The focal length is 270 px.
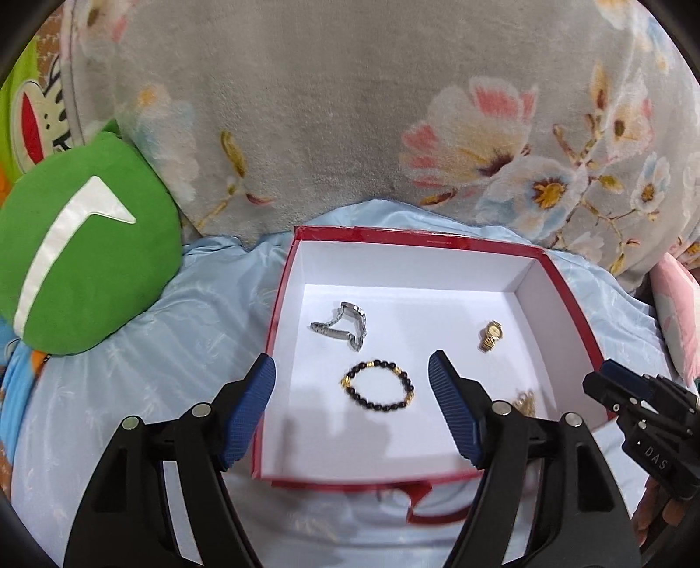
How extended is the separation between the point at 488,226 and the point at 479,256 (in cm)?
13.1

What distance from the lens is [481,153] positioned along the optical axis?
0.982 ft

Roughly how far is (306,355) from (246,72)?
1.062 ft

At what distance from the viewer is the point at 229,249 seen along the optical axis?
403 mm

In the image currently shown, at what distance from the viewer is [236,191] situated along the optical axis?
34.4 cm

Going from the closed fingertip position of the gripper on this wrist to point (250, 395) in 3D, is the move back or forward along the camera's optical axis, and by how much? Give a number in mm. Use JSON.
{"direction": "back", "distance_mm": 46}

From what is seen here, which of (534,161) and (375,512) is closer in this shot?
(375,512)

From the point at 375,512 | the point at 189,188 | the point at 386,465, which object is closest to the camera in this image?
the point at 375,512

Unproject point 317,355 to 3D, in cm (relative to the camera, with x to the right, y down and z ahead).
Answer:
(-3.4, 7.6, 27.6)

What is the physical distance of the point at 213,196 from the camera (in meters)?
0.344

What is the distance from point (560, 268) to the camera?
36.5 cm

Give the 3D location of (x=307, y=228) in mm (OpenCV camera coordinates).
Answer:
(-46, -60, 288)

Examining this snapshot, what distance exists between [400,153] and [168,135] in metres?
0.310

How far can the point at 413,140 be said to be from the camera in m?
0.294

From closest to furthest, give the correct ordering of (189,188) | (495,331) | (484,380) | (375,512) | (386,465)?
(375,512)
(386,465)
(484,380)
(495,331)
(189,188)

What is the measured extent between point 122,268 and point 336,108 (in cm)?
33.7

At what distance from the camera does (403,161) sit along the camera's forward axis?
0.320 meters

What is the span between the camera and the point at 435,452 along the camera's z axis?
208mm

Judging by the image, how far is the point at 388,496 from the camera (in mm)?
178

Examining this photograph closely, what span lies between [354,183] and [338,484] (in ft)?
1.126

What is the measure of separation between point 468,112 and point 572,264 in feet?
1.114

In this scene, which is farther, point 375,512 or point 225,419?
point 375,512

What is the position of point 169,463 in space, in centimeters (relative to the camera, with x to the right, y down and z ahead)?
(-17.0, 17.0, 16.8)

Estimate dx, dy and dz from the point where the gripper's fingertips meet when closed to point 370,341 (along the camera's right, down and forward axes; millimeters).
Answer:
(23, 29, 162)

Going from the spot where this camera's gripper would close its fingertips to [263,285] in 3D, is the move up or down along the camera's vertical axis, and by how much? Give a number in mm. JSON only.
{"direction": "up", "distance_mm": 33}

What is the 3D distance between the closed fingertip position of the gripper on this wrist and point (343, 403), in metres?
0.137

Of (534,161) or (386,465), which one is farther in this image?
(534,161)
